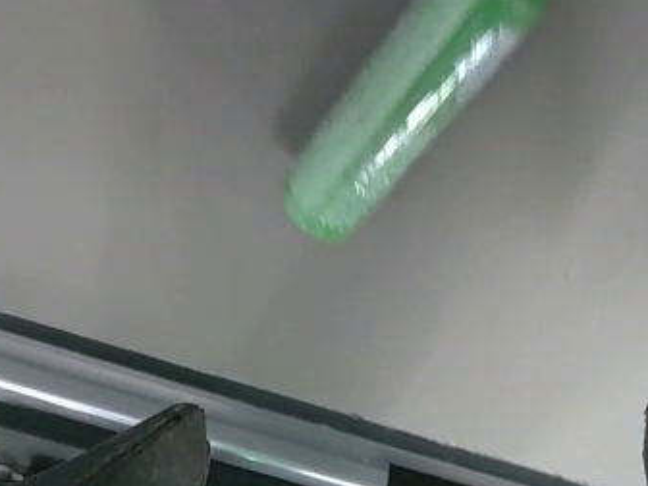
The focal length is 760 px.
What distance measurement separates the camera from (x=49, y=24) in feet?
0.56

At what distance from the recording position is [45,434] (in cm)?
27.6

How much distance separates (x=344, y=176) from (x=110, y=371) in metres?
0.14

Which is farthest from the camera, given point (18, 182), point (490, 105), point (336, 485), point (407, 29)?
point (336, 485)

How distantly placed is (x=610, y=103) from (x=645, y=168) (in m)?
0.02

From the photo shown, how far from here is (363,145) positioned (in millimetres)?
148

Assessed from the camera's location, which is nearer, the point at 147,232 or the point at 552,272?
the point at 552,272

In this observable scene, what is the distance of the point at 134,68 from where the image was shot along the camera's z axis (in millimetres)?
172

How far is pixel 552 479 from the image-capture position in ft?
0.80

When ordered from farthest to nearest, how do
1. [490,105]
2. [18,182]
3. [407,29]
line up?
[18,182]
[490,105]
[407,29]

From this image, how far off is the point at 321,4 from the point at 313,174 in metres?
0.03

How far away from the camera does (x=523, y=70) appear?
5.91 inches

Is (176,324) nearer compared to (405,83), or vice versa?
(405,83)

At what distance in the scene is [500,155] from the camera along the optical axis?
16.4 centimetres

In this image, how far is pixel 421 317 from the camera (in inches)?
8.01

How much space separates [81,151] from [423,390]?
0.11 metres

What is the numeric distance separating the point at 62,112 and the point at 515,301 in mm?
118

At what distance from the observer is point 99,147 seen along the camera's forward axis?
0.19m

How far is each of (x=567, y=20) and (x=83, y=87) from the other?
0.11m

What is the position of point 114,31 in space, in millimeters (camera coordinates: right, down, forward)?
(-43, -43, 168)

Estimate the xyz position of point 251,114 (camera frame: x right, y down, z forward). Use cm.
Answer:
(-1.5, -2.8, 17.3)

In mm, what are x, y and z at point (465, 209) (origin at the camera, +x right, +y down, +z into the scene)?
(33, -8, 176)

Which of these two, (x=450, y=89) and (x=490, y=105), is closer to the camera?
(x=450, y=89)
